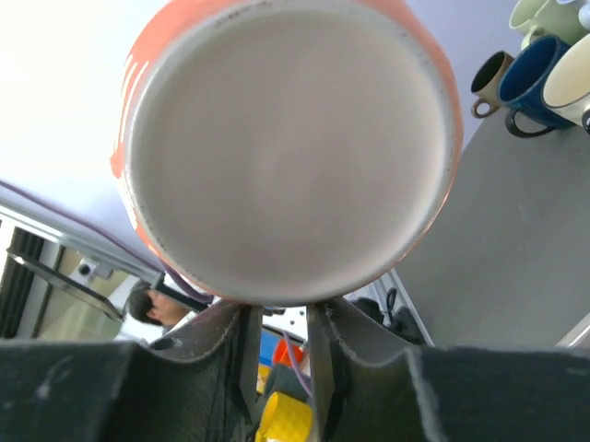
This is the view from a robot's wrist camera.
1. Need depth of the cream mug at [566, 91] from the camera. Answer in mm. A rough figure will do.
382 millimeters
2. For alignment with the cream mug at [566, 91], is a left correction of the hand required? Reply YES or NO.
NO
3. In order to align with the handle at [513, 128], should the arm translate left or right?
Right
